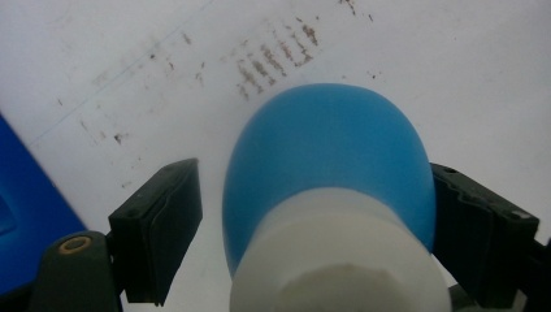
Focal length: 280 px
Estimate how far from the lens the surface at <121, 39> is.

223 mm

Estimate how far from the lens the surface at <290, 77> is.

216 mm

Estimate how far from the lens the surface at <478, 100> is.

206 mm

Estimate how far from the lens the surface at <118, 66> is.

228 mm

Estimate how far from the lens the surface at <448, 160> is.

217 mm

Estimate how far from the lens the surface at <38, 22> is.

227 mm

